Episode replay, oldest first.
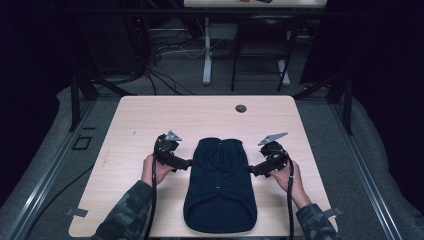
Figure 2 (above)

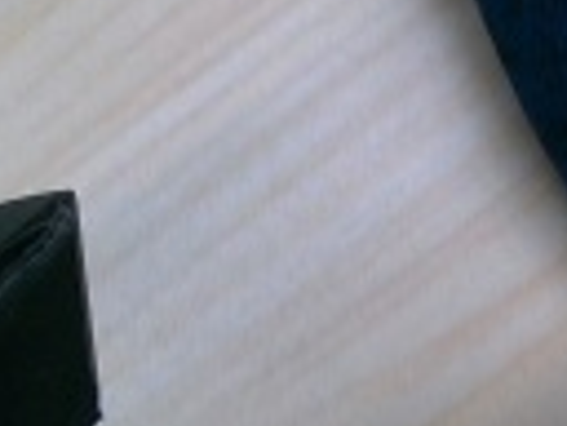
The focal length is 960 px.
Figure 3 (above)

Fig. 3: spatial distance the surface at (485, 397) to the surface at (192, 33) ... 79 millimetres.
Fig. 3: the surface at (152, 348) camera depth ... 150 millimetres.
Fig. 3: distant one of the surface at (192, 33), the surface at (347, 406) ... The surface at (192, 33).
